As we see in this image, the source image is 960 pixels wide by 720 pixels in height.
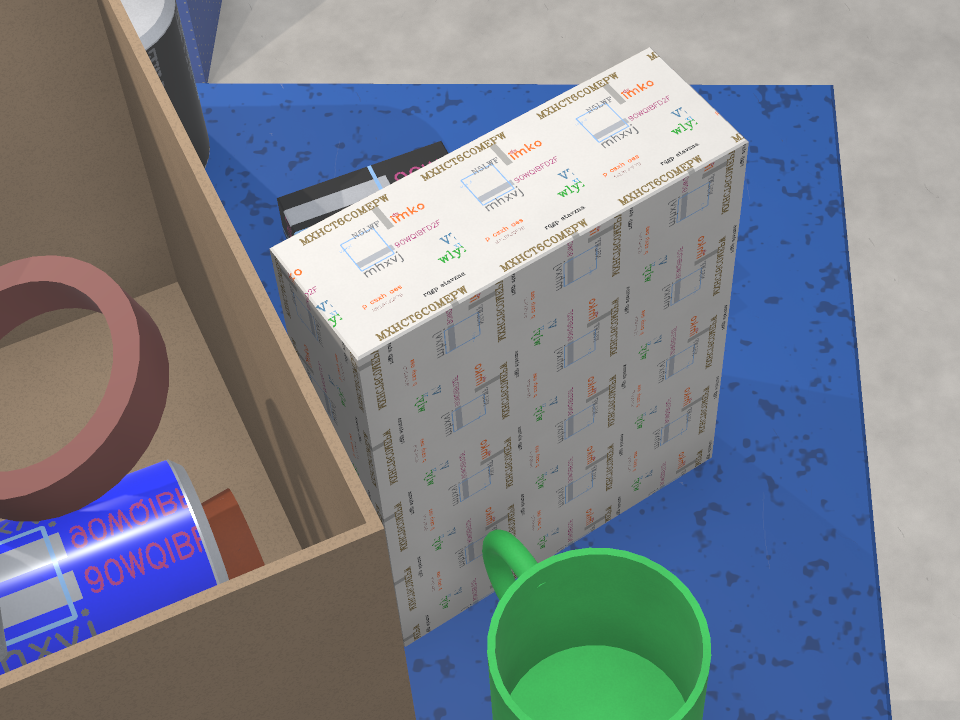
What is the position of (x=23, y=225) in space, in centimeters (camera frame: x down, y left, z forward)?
(-6.0, 20.5, 82.4)

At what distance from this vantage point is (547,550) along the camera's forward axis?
2.617 ft

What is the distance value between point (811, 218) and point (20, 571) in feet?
1.44

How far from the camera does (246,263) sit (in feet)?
2.05

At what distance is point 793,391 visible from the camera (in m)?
0.85

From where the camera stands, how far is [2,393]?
2.835 feet

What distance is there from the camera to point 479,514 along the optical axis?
2.417 ft

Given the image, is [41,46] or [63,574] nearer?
[63,574]

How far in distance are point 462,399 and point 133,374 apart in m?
0.12

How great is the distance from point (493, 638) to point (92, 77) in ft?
0.96

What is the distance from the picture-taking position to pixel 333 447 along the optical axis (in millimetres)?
581

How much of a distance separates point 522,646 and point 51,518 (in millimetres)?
199

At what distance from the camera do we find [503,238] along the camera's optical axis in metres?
0.64

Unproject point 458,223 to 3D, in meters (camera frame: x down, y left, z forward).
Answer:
(-0.048, 0.007, 0.640)

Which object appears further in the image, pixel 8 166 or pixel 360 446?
pixel 8 166

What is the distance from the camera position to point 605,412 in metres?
0.74

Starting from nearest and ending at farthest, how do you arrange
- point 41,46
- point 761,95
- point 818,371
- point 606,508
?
point 41,46, point 606,508, point 818,371, point 761,95
